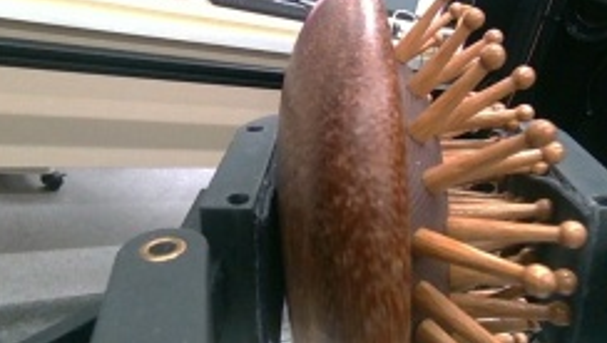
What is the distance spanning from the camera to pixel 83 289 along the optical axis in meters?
1.438

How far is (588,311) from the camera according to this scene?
0.269 ft

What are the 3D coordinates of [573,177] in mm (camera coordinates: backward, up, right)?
(-86, -1, 45)

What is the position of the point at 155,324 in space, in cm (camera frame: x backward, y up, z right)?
(-6.3, -1.7, -1.6)

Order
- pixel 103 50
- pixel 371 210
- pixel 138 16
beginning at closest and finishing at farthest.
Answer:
pixel 371 210 < pixel 103 50 < pixel 138 16

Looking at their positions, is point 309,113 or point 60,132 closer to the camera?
point 309,113

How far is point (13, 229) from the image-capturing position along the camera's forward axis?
1.587 metres

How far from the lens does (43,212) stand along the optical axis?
1.686 metres

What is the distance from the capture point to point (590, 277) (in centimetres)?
8.0

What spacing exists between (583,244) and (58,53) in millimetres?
949

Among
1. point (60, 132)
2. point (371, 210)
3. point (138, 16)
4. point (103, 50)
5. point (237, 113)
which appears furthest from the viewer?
point (237, 113)

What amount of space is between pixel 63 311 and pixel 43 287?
0.341ft

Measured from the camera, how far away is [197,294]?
0.222 ft

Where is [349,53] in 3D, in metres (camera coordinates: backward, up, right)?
(-0.078, 0.017, 0.007)

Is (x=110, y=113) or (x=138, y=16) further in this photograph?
(x=110, y=113)

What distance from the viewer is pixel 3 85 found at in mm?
1188

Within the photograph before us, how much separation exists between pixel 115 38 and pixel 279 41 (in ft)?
1.260

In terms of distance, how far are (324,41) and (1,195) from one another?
6.150ft

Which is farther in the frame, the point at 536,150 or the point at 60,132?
the point at 60,132

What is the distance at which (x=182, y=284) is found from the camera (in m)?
0.069

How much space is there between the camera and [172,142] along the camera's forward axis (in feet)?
4.661

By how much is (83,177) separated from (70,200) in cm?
15.2

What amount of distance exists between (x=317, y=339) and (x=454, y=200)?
0.039 metres
